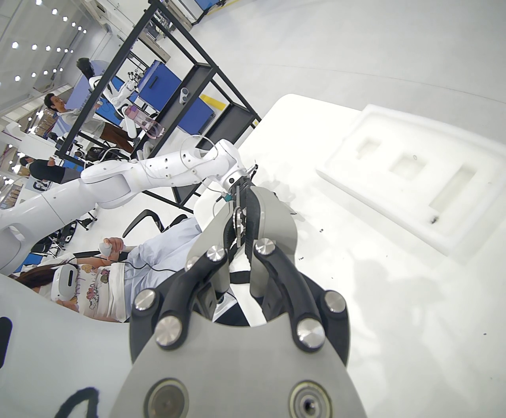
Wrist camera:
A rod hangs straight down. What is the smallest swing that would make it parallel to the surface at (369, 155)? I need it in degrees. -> 87°
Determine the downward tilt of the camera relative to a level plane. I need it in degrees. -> 49°
